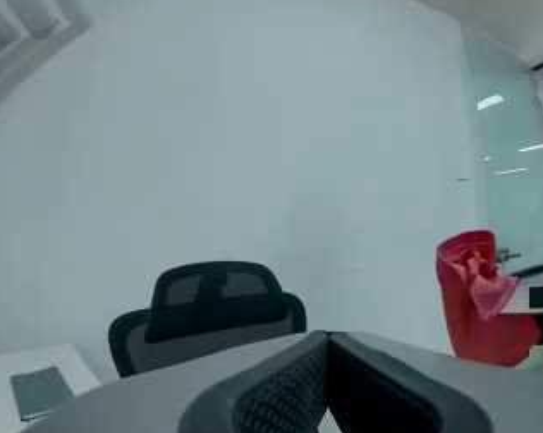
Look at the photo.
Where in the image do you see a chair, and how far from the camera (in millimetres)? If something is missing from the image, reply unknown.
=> x=210, y=308, 655 millimetres
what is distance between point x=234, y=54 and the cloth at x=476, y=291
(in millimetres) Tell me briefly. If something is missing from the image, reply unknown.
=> Estimated: 1164 millimetres.
